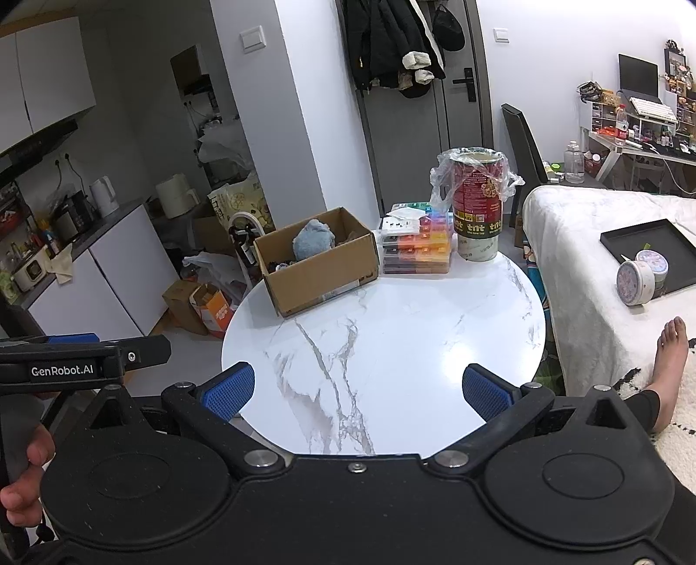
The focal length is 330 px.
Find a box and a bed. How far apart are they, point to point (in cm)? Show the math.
Box: at (322, 278), depth: about 56.4 cm
Bed: at (600, 278), depth: about 82.7 cm
Offset across the image: about 83.7 cm
Depth offset = 82.7 - 56.4 = 26.3 cm
Distance = sqrt(offset across the image^2 + depth offset^2) = sqrt(83.7^2 + 26.3^2) = 87.7 cm
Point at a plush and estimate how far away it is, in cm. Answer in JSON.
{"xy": [313, 238], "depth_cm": 62.3}
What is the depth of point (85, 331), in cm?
122.1
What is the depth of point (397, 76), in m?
1.465
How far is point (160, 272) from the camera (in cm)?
176.7
